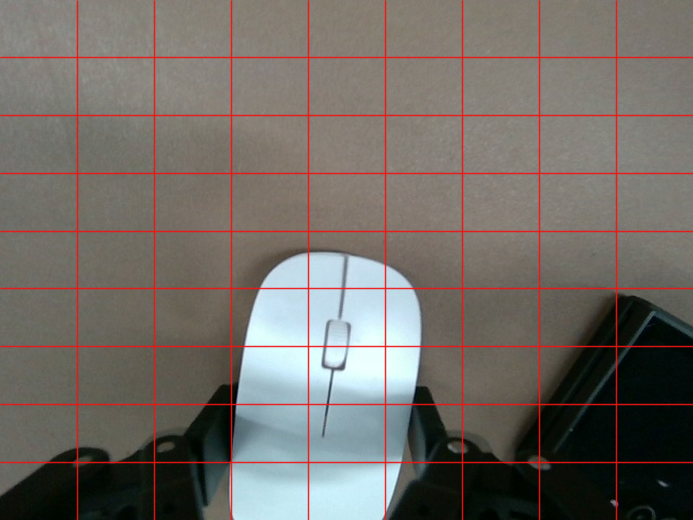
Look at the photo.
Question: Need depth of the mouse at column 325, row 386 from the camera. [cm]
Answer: About 13.5 cm.

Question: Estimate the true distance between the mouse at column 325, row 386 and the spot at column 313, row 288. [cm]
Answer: approx 3.2 cm

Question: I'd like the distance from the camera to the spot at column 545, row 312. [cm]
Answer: The depth is 15.2 cm.

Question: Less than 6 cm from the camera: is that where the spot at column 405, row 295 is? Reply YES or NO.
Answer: NO.

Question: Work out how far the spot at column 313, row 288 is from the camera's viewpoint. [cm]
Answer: Estimated at 13.3 cm.

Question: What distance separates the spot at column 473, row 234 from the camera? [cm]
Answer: Somewhere near 14.5 cm.

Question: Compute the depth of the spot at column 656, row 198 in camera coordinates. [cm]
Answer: Approximately 14.8 cm.

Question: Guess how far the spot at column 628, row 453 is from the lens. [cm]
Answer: That's 15.2 cm.

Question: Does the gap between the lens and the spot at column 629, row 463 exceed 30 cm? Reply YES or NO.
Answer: NO.

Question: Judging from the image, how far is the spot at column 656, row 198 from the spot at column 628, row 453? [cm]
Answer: Roughly 9.3 cm in a straight line.

